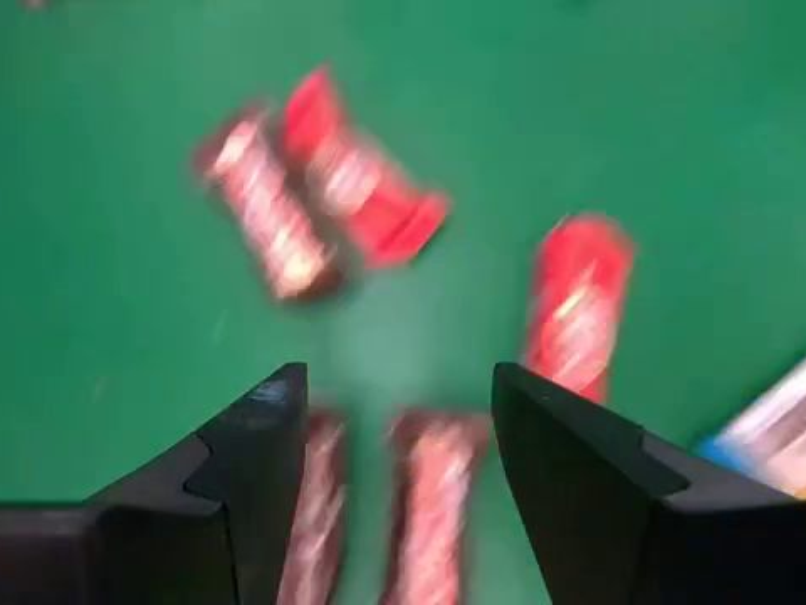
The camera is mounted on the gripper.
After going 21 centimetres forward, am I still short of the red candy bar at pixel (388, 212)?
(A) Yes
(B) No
B
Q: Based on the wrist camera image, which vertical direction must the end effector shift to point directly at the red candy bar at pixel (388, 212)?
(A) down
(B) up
B
